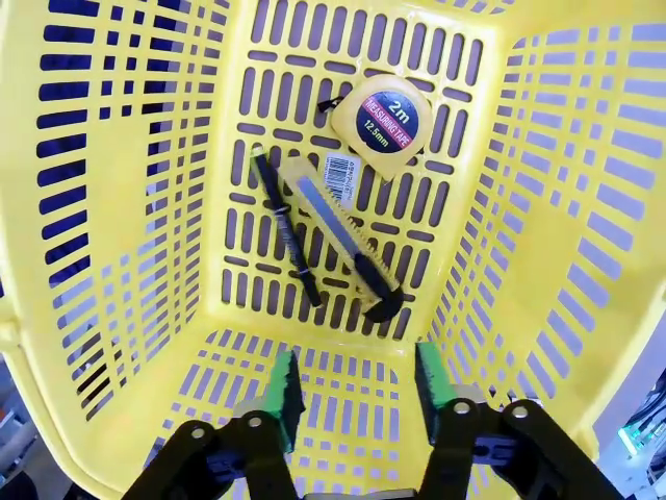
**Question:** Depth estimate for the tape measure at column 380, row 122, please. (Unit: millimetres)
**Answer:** About 228 millimetres.

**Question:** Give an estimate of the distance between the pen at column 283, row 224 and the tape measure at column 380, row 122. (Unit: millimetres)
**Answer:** About 101 millimetres.

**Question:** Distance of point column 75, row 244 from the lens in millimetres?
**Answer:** About 149 millimetres.

